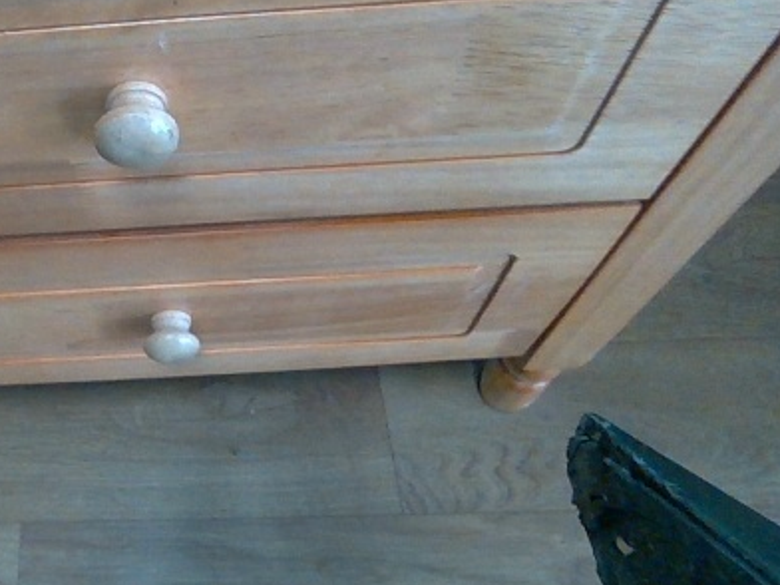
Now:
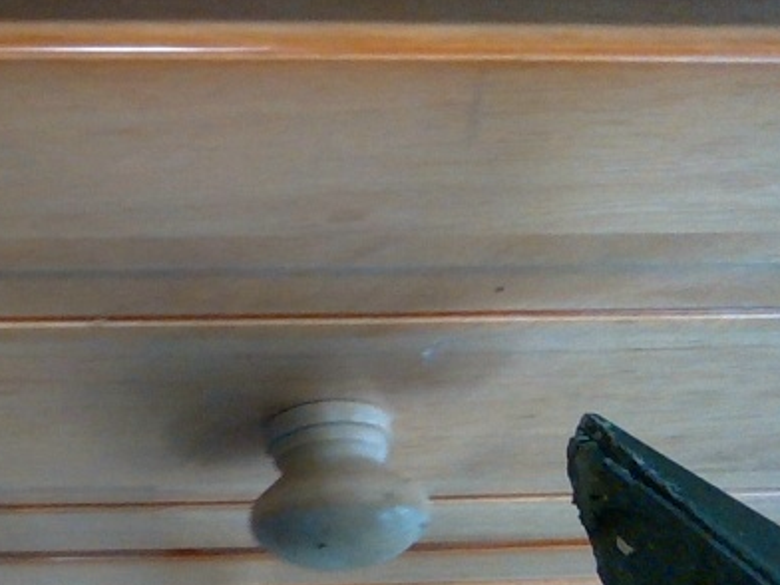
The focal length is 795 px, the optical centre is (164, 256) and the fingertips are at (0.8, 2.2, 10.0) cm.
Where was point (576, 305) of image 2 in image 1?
[216, 9]
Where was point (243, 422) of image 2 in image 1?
[92, 100]
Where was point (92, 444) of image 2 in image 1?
[26, 122]
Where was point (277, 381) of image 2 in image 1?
[98, 67]
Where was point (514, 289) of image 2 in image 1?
[182, 2]
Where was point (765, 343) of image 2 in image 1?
[322, 29]
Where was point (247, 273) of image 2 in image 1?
out of view
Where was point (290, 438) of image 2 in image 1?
[112, 101]
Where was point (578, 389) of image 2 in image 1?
[250, 67]
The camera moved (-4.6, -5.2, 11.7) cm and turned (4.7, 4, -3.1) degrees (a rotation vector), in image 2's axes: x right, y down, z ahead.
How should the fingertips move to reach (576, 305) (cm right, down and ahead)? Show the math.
Match in image 1: (216, 9)
Lens distortion: small
With the camera's turn undone = (216, 9) rotated by (-4.7, -4, 3.1) degrees = (171, 81)
Shift in x = 171 − 576 = -405 px
Pixels from centre = 171 − 164 = 7 px
Depth = (focal length × move right − pixels from centre × move ahead) ÷ shift = (795 × (-4.6) − 7 × 11.7) ÷ (-405) = (-3657 − 81.9) ÷ (-405) = -3738.9 ÷ (-405) = 9.2 cm
Right of the camera = (x − centre x) × depth ÷ focal length = (576 − 164) × 9.2 ÷ 795 = 4.8 cm
Down from the camera = (y − centre y) × depth ÷ focal length = (305 − 256) × 9.2 ÷ 795 = 0.6 cm
Offset = (right, down, depth) − fingertips = (4.8, 0.6, 9.2) − (0.8, 2.2, 10.0) = (4.0, -1.6, -0.8) cm
Between the fingers? no
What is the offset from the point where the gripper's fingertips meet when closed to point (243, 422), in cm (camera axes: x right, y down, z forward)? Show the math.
Match in image 1: (92, 100)
Lens distortion: small
With the camera's turn undone = (92, 100) rotated by (-4.7, -4, 3.1) degrees = (44, 161)
Shift in y = 161 − 422 = -261 px
Pixels from centre = 161 − 256 = -95 px
Depth = (focal length × move down − pixels from centre × move ahead) ÷ shift = (795 × (-5.2) − (-95) × 11.7) ÷ (-261) = (-4134 − (-1111.5)) ÷ (-261) = -3022.5 ÷ (-261) = 11.6 cm
Right of the camera = (x − centre x) × depth ÷ focal length = (243 − 164) × 11.6 ÷ 795 = 1.2 cm
Down from the camera = (y − centre y) × depth ÷ focal length = (422 − 256) × 11.6 ÷ 795 = 2.4 cm
Offset = (right, down, depth) − fingertips = (1.2, 2.4, 11.6) − (0.8, 2.2, 10.0) = (0.4, 0.2, 1.6) cm
Between the fingers? maybe
